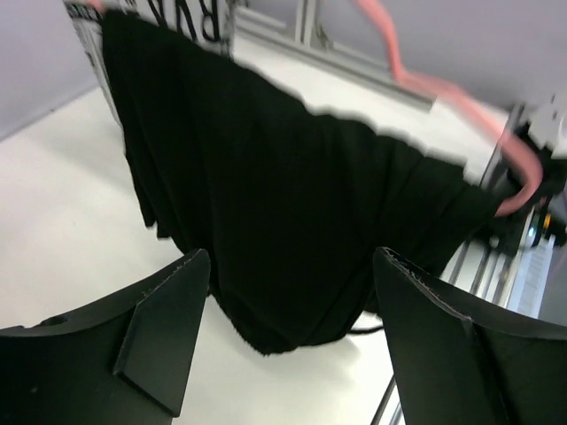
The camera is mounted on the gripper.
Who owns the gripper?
I can't tell from the photo.
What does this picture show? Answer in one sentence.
It shows a gripper's view of black fabric hanging over a white surface, with a curved pink piece at the right.
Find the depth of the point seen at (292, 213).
approx. 198 millimetres
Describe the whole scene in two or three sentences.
A piece of black cloth hangs above a white surface, with two dark gripper fingers at the bottom edge of the view. A curved pink piece comes down from the upper right and ends next to the cloth. Metal framing and some dark equipment can be seen in the background.
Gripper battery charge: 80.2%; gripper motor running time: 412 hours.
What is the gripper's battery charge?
The gripper's battery charge is 80.2%.
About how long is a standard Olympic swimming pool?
A standard Olympic swimming pool is 50 metres long.
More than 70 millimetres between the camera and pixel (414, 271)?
yes
